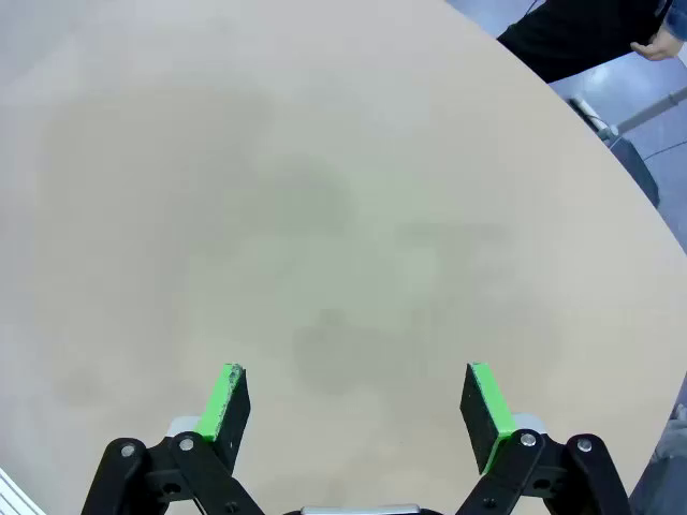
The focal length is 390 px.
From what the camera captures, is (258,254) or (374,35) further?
(374,35)

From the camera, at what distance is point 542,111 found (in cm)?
31.4

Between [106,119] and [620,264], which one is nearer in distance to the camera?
[106,119]

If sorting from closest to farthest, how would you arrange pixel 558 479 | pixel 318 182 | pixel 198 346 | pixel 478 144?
pixel 558 479
pixel 198 346
pixel 318 182
pixel 478 144

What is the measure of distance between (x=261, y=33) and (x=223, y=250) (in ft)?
0.598

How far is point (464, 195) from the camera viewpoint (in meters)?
0.287

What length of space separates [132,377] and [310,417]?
127 millimetres

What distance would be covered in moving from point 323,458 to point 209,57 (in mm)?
314

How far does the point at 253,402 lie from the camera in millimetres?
244

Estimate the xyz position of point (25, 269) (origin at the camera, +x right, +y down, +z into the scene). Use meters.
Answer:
(-0.243, 0.004, 0.224)

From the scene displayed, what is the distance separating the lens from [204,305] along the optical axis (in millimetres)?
246

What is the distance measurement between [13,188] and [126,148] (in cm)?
11.1

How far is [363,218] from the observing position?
271mm

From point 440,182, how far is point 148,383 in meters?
0.256

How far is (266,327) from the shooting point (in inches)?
9.89

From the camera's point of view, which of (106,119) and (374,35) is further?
(374,35)

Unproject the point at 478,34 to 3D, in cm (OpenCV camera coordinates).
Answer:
(12.8, -22.1, 31.3)

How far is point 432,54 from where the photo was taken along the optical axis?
0.299m

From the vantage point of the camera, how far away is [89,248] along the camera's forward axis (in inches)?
9.28

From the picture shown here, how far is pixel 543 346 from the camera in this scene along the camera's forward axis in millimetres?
285

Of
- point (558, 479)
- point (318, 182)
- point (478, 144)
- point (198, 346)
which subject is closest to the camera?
point (558, 479)

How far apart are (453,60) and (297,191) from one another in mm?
187

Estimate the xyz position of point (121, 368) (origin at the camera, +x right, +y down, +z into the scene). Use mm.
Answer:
(-154, 72, 231)
